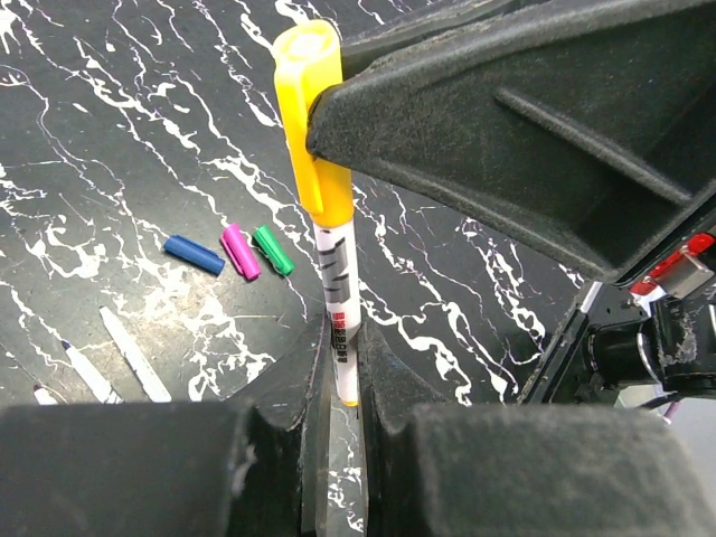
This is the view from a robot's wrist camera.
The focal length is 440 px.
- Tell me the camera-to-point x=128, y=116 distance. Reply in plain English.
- Point x=128, y=116 sits 12.6 in from the camera.
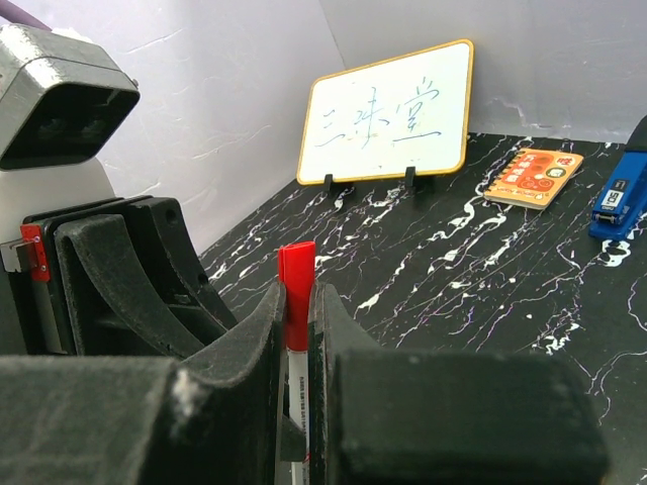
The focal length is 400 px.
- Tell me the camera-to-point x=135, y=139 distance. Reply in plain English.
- Point x=135, y=139 sits 25.6 in from the camera.
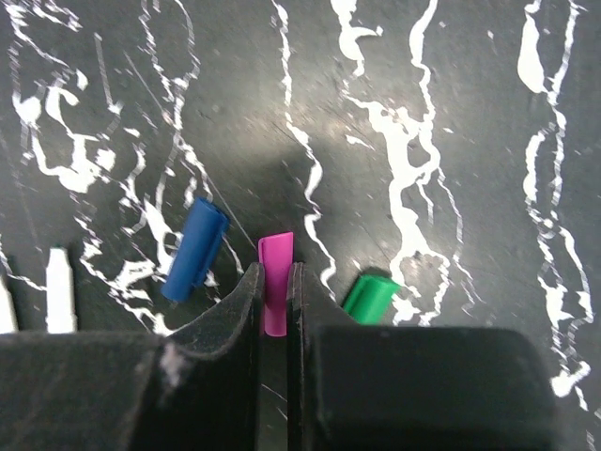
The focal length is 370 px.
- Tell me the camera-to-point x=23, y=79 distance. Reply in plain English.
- Point x=23, y=79 sits 5.5 in from the camera.
